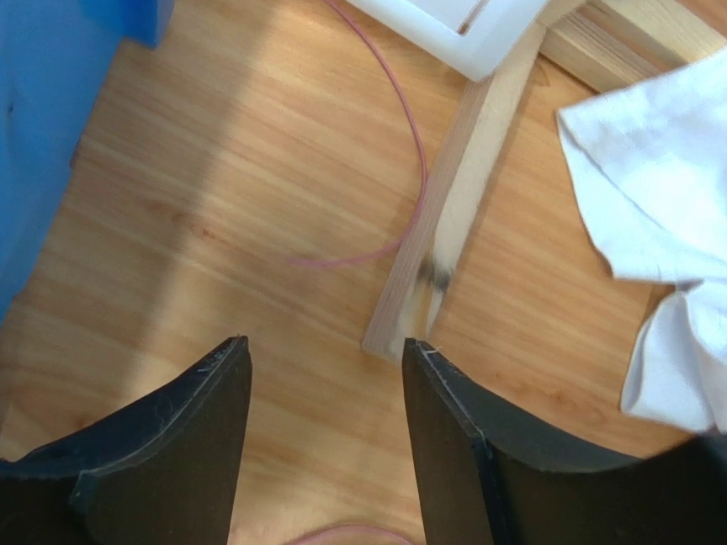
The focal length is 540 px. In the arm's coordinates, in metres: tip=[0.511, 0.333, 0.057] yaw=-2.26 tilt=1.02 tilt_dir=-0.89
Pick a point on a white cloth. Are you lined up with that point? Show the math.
White cloth: pixel (719, 154)
Going straight down, the gripper lands at: (300, 351)
Gap right in the image ≈ 0.147 m
Gap up in the image ≈ 0.069 m
Image right, in the arm's axes = (cos(yaw), sin(yaw)) = (cos(-2.26), sin(-2.26)) = (-0.636, -0.772)
Image up, in the arm's axes = (-sin(yaw), cos(yaw)) = (0.772, -0.636)
Move = gap right · image right + gap up · image up = 0.147 · (-0.636, -0.772) + 0.069 · (0.772, -0.636) = (-0.040, -0.157) m
New position = tip + move = (0.511, 0.333) + (-0.040, -0.157) = (0.471, 0.176) m
Length of the move = √((-0.040)² + (-0.157)²) = 0.162 m
Lined up (within 0.02 m)? 0.162 ≥ 0.02, so no
